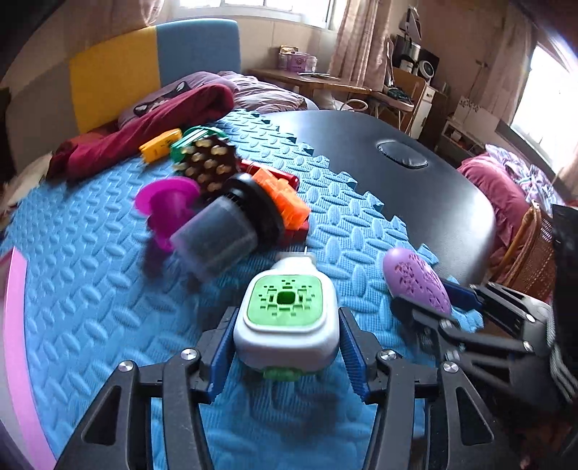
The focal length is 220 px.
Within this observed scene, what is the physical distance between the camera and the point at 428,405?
0.059 m

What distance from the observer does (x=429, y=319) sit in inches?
4.61

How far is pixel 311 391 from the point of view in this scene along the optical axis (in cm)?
11.6

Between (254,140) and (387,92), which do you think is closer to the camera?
(254,140)

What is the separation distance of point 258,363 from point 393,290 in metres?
0.112

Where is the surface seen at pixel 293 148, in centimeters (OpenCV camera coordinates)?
(0.9, -15.0, 29.6)

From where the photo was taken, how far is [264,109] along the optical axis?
47.9cm

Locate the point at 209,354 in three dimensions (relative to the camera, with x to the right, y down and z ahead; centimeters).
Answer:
(-3.0, 4.0, 7.7)

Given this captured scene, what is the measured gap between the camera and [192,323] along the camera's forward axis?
132 mm

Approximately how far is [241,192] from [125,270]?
0.380ft

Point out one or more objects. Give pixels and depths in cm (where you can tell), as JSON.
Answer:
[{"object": "orange block", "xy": [282, 199]}, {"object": "blue foam mat", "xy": [90, 307]}, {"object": "brown peg brush", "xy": [210, 163], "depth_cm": 17.0}, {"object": "dark red cloth", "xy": [145, 127], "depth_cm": 25.0}, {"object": "black lid", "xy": [263, 209], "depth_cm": 13.8}, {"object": "yellow block", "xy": [161, 145], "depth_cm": 23.7}]

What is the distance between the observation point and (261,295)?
0.107 m

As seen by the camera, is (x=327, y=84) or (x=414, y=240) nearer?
(x=414, y=240)

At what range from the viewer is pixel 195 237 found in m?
0.123

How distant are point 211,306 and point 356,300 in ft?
0.344

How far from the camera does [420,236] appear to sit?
251mm

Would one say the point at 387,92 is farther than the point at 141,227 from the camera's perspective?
Yes

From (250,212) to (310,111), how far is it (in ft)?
1.729
